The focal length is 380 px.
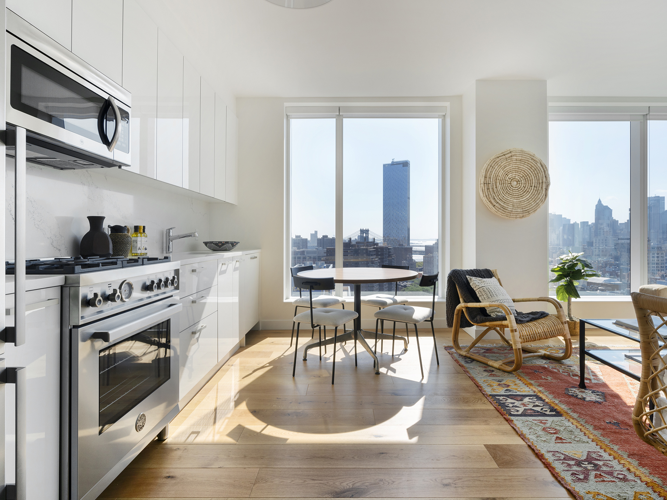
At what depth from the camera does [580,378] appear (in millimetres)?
2530

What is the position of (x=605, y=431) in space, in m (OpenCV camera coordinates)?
(1.47, 0.98, 1.90)

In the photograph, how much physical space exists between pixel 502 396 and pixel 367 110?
352 cm

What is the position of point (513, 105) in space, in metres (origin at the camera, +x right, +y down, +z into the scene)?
(1.92, -1.53, 3.85)

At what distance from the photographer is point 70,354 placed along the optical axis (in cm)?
138

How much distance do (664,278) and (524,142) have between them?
248 cm

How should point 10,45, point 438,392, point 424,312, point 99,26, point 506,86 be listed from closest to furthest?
point 10,45, point 99,26, point 438,392, point 424,312, point 506,86

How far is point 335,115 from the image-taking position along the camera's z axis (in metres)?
4.67

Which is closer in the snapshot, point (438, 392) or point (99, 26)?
point (99, 26)

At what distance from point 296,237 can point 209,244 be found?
45.7 inches

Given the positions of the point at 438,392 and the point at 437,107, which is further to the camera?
the point at 437,107

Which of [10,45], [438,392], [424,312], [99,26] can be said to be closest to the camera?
[10,45]

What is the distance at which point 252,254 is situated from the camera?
13.5 feet

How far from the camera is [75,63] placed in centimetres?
173

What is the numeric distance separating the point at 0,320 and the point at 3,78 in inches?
21.0

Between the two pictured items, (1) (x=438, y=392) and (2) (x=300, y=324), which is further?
(2) (x=300, y=324)

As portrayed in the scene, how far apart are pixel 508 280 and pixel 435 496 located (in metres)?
2.88

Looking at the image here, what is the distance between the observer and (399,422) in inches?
84.3

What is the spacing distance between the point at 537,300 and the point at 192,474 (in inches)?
113

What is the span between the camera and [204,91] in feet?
11.6

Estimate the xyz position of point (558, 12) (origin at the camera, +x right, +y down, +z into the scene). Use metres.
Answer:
(1.68, -1.76, 2.66)

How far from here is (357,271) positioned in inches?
137

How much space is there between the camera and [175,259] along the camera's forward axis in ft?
7.61
